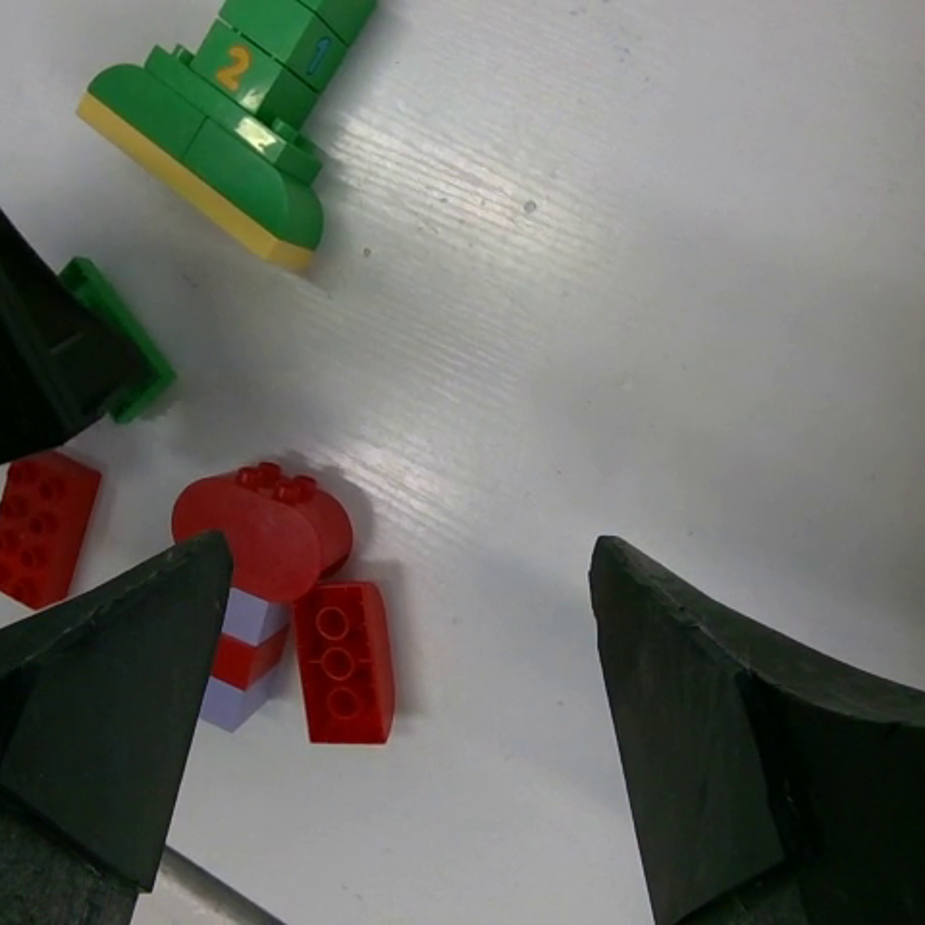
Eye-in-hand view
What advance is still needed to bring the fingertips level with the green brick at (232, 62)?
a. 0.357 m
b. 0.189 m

b

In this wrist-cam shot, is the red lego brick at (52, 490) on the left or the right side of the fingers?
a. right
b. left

b

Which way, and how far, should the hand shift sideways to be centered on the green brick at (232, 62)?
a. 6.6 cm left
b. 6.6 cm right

a

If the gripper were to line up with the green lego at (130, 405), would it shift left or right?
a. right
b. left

b

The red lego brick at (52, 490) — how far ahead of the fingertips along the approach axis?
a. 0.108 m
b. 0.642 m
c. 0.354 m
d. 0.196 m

a

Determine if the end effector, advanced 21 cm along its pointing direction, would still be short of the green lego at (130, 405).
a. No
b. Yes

a

